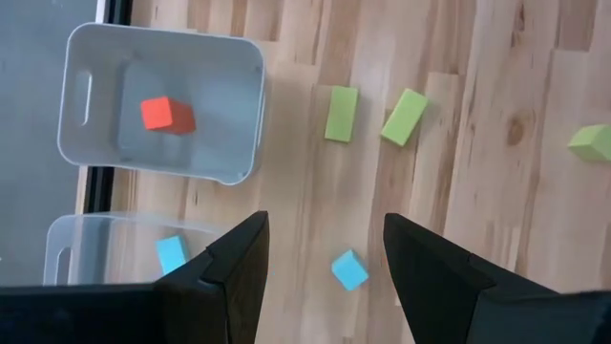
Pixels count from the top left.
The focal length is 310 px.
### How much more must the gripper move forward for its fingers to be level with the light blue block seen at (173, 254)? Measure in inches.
8.0 inches.

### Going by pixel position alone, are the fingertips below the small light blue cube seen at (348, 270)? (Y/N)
N.

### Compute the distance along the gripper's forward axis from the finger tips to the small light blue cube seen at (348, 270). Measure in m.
0.184 meters or so.

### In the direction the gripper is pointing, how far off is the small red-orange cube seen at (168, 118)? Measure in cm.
21.1 centimeters along the approach axis.

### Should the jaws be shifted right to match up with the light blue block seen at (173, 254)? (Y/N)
N

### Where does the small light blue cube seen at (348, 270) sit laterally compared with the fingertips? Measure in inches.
It comes to 1.3 inches right.

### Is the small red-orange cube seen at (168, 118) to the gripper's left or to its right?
The answer is left.

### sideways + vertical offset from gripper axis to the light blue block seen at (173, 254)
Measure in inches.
It's 6.5 inches left and 6.0 inches down in the gripper's frame.

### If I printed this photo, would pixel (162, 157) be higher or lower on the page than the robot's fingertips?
Pixel (162, 157) is higher in the photo.

